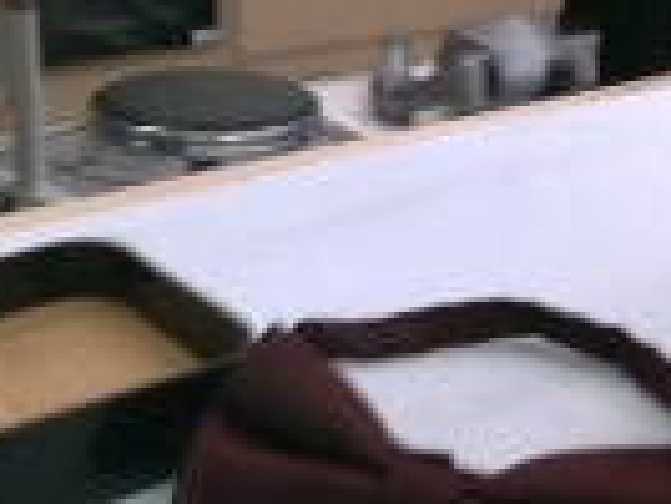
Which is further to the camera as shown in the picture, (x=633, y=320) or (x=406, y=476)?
(x=633, y=320)

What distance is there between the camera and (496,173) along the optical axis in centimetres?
51.8

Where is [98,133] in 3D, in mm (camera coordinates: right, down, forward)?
(-311, -156, 1409)

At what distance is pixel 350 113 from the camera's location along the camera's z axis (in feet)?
9.269

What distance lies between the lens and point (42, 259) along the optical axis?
13.58 inches

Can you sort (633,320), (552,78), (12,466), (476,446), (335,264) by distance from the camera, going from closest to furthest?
1. (12,466)
2. (476,446)
3. (633,320)
4. (335,264)
5. (552,78)

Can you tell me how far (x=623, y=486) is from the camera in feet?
0.793

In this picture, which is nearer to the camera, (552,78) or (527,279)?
(527,279)

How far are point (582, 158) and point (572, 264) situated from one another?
0.440 feet

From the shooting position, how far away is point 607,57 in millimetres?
1574

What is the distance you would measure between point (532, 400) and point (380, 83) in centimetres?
249.0

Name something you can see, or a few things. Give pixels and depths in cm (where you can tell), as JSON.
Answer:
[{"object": "black tray", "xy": [22, 380], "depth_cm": 30.8}, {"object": "plain maroon bow tie", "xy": [496, 496]}]

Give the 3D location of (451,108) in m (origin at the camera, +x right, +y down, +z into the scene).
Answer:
(0.269, -0.343, 2.633)

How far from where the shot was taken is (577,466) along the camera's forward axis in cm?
24.7

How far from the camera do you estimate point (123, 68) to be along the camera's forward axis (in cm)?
290.2

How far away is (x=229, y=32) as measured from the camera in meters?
3.019

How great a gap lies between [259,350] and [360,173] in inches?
9.67

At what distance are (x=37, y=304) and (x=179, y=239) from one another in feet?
0.310
